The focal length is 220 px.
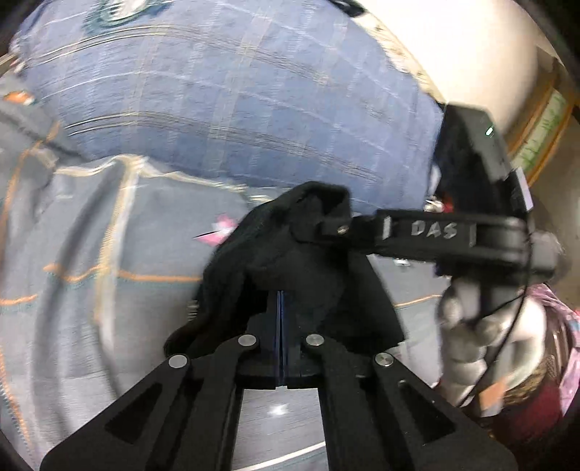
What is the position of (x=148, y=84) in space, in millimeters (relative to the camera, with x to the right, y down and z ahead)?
(-205, -238, 238)

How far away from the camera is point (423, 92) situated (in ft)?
1.578

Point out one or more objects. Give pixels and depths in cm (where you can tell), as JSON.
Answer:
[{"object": "grey patterned bedsheet", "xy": [109, 236], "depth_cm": 19.8}, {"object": "black pants", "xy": [290, 250]}]

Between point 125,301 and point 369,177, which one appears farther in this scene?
point 369,177

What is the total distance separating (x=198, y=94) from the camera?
286 millimetres

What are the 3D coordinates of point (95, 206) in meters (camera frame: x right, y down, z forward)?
(-0.227, -0.038, 0.201)

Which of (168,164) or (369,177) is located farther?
(369,177)

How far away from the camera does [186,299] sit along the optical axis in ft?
0.681

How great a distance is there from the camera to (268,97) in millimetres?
338

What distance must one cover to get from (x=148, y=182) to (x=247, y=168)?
0.193 m

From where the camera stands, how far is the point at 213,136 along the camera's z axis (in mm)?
342

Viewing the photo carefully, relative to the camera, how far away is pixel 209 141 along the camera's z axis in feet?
1.130

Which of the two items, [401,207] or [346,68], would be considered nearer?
[346,68]

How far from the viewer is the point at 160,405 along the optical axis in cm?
4.2

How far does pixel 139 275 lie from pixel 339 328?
0.816 ft

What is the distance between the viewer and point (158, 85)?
0.812 ft

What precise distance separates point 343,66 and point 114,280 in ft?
1.737

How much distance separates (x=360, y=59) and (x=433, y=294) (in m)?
0.614
